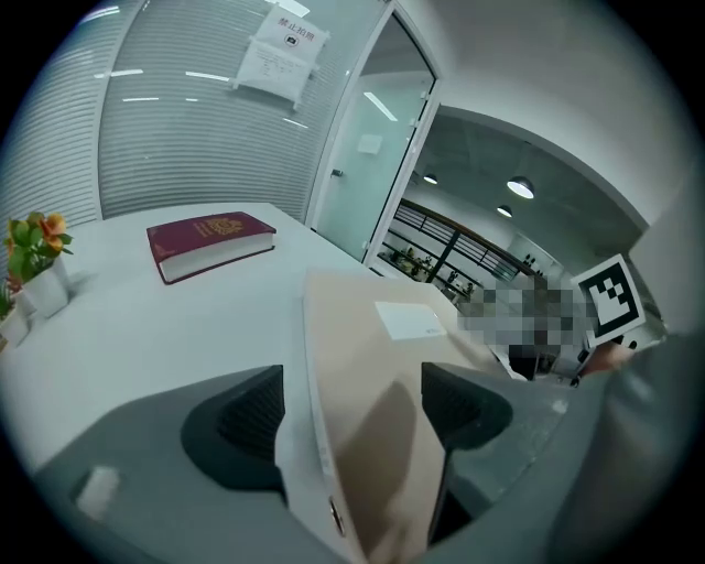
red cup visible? nope
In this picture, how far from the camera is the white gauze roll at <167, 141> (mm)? not visible
